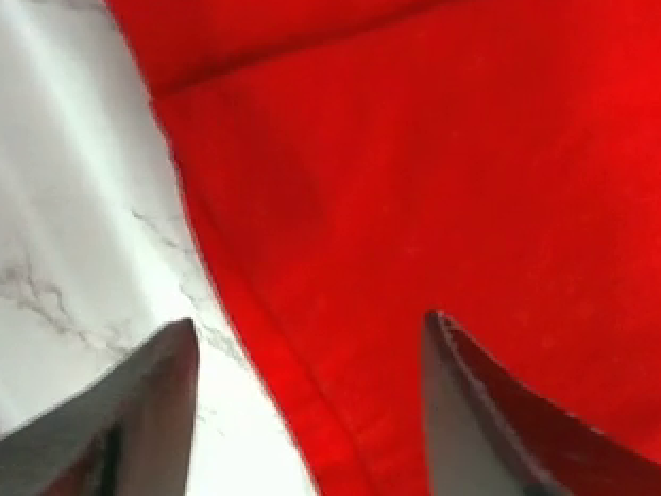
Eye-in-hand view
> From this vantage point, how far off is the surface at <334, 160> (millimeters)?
roughly 190 millimeters
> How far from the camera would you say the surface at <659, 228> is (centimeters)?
roughly 20.0 centimeters
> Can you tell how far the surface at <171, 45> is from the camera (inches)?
roughly 7.2 inches
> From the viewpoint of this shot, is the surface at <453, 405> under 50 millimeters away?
no
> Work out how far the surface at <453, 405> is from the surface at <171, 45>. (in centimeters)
roughly 10.7 centimeters
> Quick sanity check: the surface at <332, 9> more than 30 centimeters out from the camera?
no
